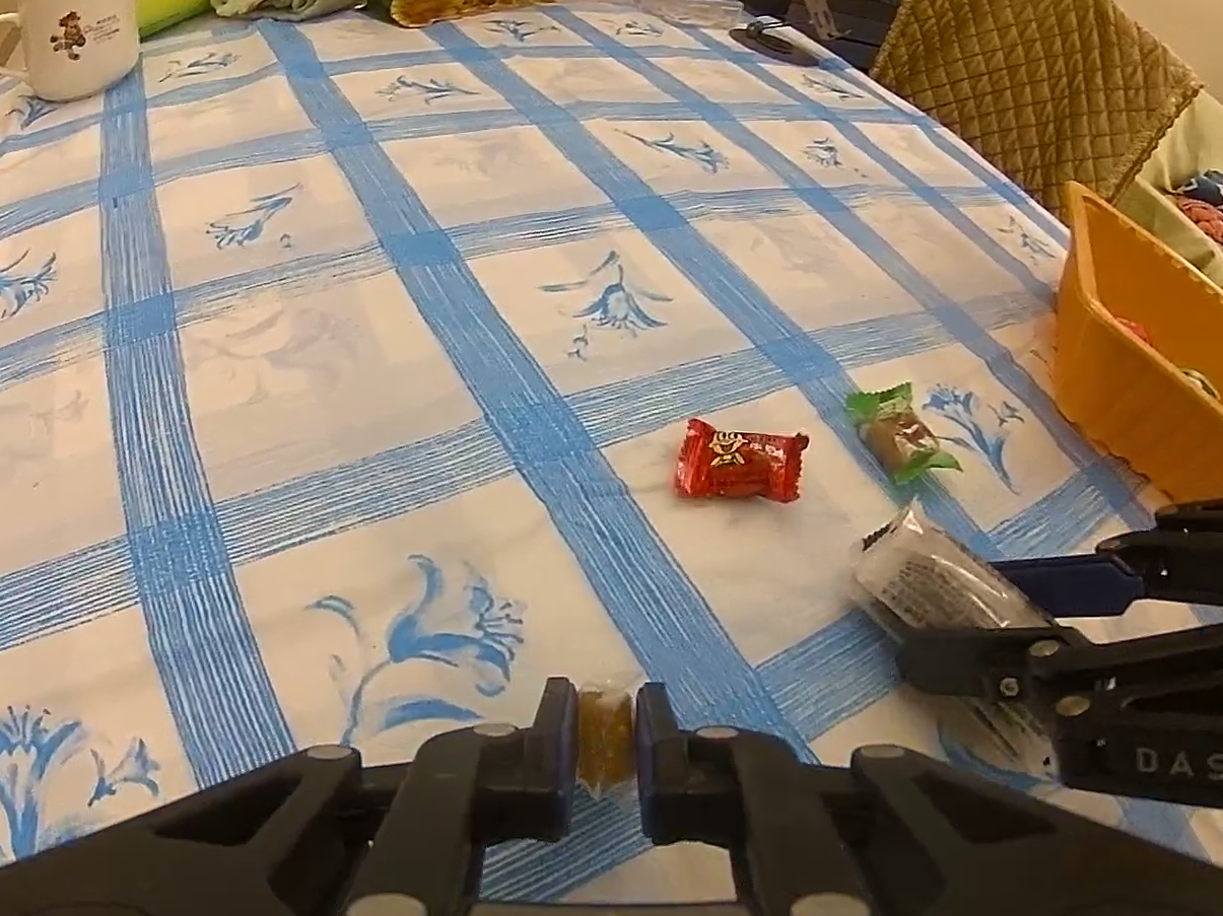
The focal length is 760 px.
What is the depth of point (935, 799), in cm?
8.1
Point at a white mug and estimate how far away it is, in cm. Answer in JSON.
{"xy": [76, 23], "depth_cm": 29.5}
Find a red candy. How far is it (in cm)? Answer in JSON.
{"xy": [739, 463], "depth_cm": 23.3}
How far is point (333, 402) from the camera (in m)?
0.232
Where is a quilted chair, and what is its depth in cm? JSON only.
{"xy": [1024, 64], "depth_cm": 76.9}
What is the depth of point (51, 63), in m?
0.304
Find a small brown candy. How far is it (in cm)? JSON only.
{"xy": [604, 743], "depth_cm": 13.6}
